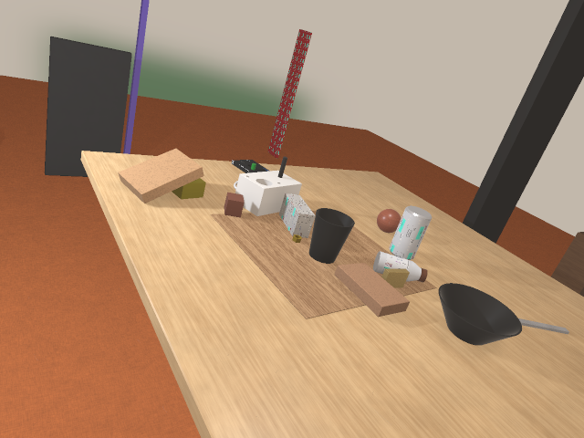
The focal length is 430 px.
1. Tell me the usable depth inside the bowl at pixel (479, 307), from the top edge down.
0.051 m
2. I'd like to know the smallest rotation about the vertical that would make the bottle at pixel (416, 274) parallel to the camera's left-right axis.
8°
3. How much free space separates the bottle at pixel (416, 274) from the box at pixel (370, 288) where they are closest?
0.023 m
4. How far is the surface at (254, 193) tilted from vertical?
0°
